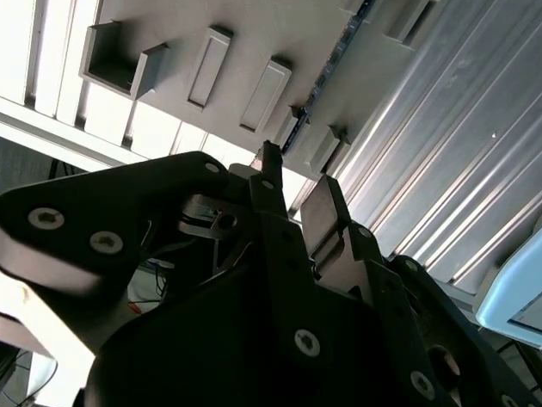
Comparing the spot at pixel <310, 97> with the spot at pixel <23, 363>, the object at greater depth is the spot at pixel <23, 363>.
The distance from the camera to the spot at pixel <521, 170> comes out to 30 centimetres.
Taking depth into account, the spot at pixel <37, 268> and the spot at pixel <264, 251> are 5 centimetres apart.
